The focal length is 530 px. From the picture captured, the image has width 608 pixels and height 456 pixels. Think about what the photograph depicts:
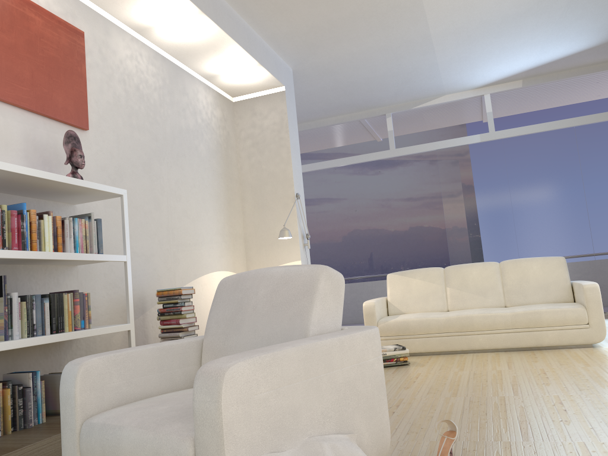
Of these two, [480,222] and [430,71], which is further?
[480,222]

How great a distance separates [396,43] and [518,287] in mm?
3179

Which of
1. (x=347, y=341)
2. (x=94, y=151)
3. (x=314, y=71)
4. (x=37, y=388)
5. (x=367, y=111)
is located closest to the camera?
(x=347, y=341)

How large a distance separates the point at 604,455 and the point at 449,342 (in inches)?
118

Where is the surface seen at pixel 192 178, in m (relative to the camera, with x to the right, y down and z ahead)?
(-1.16, -0.52, 5.48)

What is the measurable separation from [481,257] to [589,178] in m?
1.88

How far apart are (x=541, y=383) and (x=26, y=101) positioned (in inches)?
152

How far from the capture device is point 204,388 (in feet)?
4.78

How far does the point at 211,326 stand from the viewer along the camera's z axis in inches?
91.6

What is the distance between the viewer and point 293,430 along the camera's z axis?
160 centimetres

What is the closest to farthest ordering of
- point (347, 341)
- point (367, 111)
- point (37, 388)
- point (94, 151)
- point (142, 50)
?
point (347, 341) → point (37, 388) → point (94, 151) → point (142, 50) → point (367, 111)

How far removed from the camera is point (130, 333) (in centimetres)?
355

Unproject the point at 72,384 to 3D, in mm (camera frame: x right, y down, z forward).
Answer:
(-840, 568, 1912)

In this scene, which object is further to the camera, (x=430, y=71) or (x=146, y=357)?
(x=430, y=71)

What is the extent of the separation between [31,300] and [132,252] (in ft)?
4.94

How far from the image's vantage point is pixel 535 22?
6.16 m

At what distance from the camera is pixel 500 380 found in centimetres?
363

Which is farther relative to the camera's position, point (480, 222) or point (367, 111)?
point (367, 111)

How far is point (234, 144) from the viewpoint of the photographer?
21.5 ft

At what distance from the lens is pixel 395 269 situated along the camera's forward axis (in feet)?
45.6

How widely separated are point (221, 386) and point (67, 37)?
349 cm

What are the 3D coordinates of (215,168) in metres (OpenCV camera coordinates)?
(-1.01, -0.68, 5.99)

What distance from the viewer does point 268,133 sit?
21.3ft
